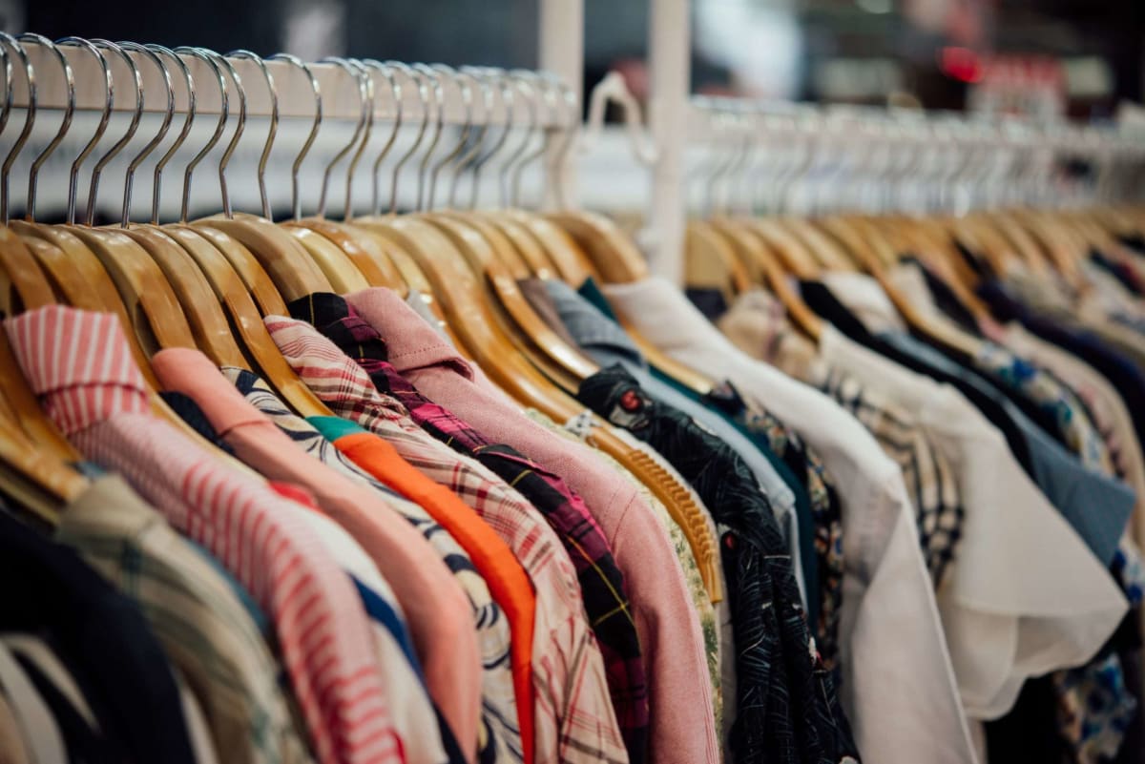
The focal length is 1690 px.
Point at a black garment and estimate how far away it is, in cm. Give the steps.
Pixel: (904, 360)
Edge pixels: (801, 286), (1031, 463)
Apparent size = √((1031 - 801)² + (463 - 286)²) = 290 px
Actual size ≈ 26.1 cm
Distance = focal length × actual size / apparent size = 1690 × 26.1 / 290 = 152.1 cm
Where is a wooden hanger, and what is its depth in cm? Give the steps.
Pixel: (248, 322)
Edge pixels: (184, 227), (313, 414)
Apparent size = √((313 - 184)² + (414 - 227)²) = 227 px
Actual size ≈ 14.9 cm
Distance = focal length × actual size / apparent size = 1690 × 14.9 / 227 = 110.9 cm
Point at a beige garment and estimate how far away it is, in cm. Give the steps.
Pixel: (680, 552)
Edge pixels: (589, 413), (733, 696)
Apparent size = √((733 - 589)² + (696 - 413)²) = 318 px
Actual size ≈ 21.4 cm
Distance = focal length × actual size / apparent size = 1690 × 21.4 / 318 = 113.7 cm
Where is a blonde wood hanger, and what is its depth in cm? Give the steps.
Pixel: (623, 271)
Edge pixels: (577, 212), (698, 392)
Apparent size = √((698 - 577)² + (392 - 212)²) = 217 px
Actual size ≈ 18.3 cm
Distance = focal length × actual size / apparent size = 1690 × 18.3 / 217 = 142.5 cm
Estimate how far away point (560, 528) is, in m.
1.05
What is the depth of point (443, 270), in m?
1.27
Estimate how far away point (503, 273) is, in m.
1.31
